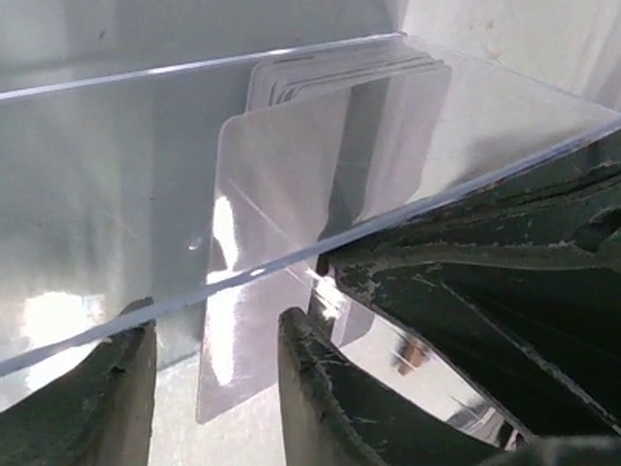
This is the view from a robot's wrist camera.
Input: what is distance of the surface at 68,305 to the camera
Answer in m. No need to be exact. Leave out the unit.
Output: 0.15
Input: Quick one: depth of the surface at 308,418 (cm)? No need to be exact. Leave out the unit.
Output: 9
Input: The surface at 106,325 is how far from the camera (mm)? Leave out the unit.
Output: 150
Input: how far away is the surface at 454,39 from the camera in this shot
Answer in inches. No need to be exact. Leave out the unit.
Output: 8
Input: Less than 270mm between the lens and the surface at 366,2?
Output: Yep.
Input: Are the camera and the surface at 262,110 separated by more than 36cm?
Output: Nope.
